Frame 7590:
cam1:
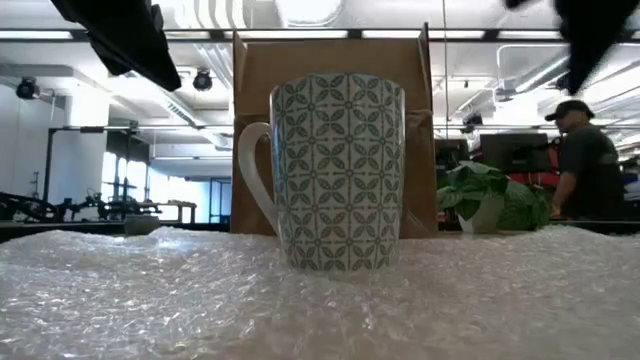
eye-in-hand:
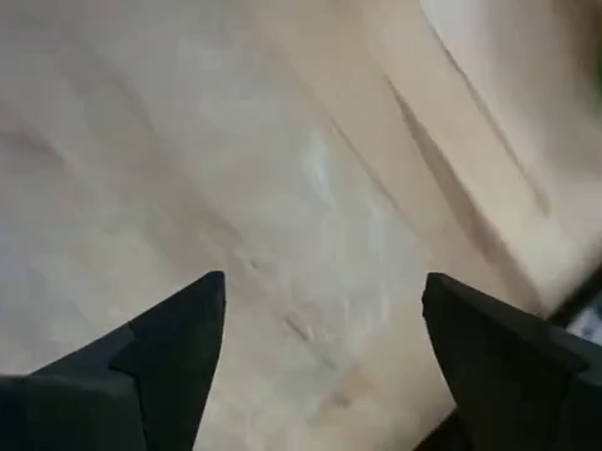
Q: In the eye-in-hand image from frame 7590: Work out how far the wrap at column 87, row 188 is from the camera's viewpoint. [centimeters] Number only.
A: 21.6
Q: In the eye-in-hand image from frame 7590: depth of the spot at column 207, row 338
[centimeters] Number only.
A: 8.8
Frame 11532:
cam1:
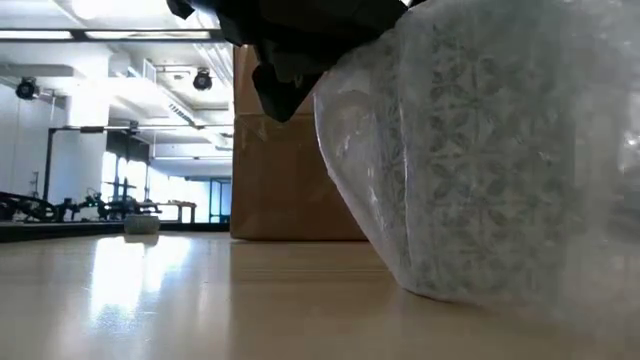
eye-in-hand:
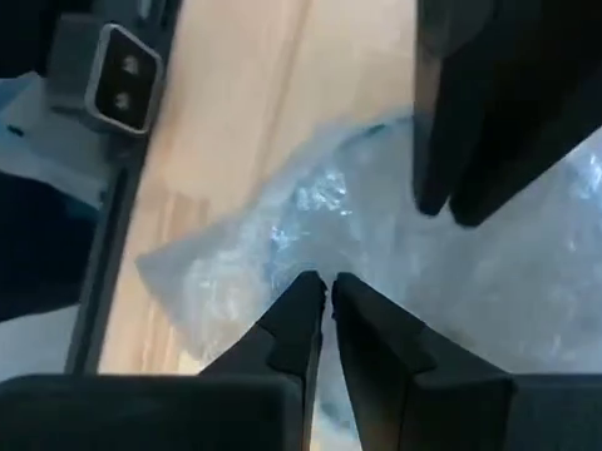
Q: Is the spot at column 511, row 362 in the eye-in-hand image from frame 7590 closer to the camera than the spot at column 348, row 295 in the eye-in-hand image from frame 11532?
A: yes
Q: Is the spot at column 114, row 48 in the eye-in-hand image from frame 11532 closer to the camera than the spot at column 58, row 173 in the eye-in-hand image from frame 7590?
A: yes
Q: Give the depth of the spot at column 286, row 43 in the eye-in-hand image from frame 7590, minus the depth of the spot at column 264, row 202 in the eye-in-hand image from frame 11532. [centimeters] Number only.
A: 4.9
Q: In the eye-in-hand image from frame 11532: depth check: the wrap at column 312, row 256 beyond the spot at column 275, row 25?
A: no
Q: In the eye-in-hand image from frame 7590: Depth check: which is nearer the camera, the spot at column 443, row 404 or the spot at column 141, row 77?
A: spot at column 141, row 77
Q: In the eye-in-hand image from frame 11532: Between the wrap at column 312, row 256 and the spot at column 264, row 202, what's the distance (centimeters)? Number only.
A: 3.9
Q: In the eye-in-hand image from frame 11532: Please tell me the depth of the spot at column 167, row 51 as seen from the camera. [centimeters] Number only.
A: 20.3
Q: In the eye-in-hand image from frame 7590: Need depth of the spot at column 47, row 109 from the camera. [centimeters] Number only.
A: 20.9
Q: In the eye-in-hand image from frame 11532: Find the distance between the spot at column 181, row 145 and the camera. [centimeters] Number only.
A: 20.2
